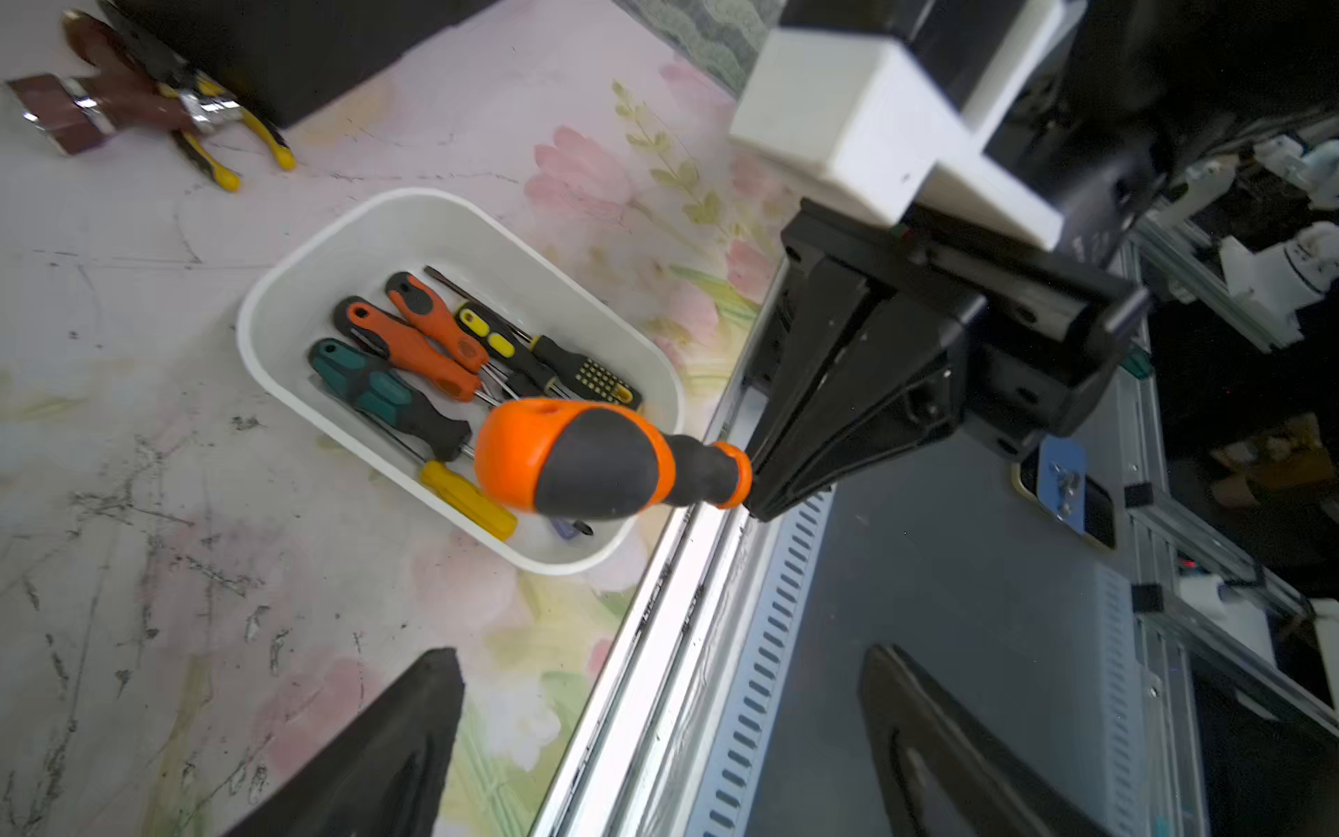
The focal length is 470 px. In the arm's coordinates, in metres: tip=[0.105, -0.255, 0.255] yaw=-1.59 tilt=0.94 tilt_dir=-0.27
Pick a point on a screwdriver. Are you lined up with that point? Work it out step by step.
Screwdriver: at (565, 457)
Spot straight below the gripper: (538, 649)
Error right in the picture ~ -0.024 m, ignoring height (the point only appears right of the landing spot because of the viewpoint)
Error up in the picture ~ 0.037 m
Picture right, in the arm's axes = (cos(yaw), sin(yaw)) = (cos(-1.59), sin(-1.59)) = (-0.019, -1.000)
Picture up, in the arm's axes = (-sin(yaw), cos(yaw)) = (1.000, -0.019)
Move = error right * picture right + error up * picture up = -0.024 * (-0.019, -1.000) + 0.037 * (1.000, -0.019) = (0.037, 0.023) m
Goal = tip + move = (0.105, -0.255) + (0.037, 0.023) = (0.142, -0.232) m
Distance to move = sqrt(0.037**2 + 0.023**2) = 0.044 m
Lined up (within 0.02 m)? 0.044 >= 0.02, so no
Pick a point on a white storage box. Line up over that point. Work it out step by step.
White storage box: at (411, 228)
Spot straight below the gripper: (538, 649)
Error right in the picture ~ -0.120 m
Error up in the picture ~ 0.254 m
Picture right, in the arm's axes = (cos(yaw), sin(yaw)) = (cos(-1.59), sin(-1.59)) = (-0.019, -1.000)
Picture up, in the arm's axes = (-sin(yaw), cos(yaw)) = (1.000, -0.019)
Move = error right * picture right + error up * picture up = -0.120 * (-0.019, -1.000) + 0.254 * (1.000, -0.019) = (0.256, 0.115) m
Goal = tip + move = (0.105, -0.255) + (0.256, 0.115) = (0.361, -0.140) m
Distance to move = sqrt(0.256**2 + 0.115**2) = 0.281 m
Already lined up (within 0.02 m)? 0.281 >= 0.02, so no
